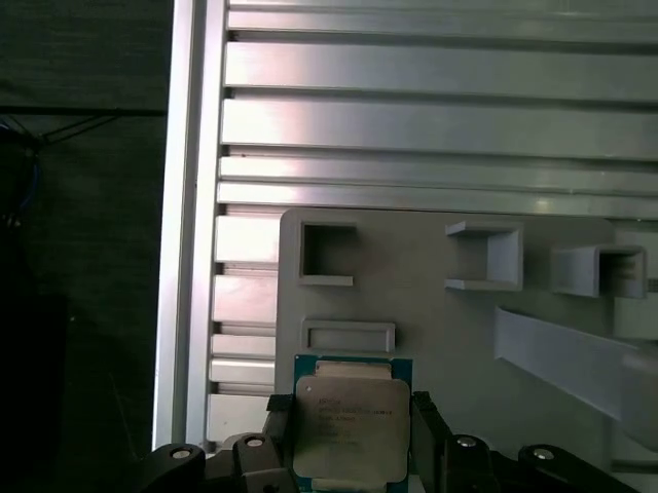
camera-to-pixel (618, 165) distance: 0.271 m
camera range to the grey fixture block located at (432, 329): 0.263 m
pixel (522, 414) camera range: 0.260 m
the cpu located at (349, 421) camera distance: 0.150 m
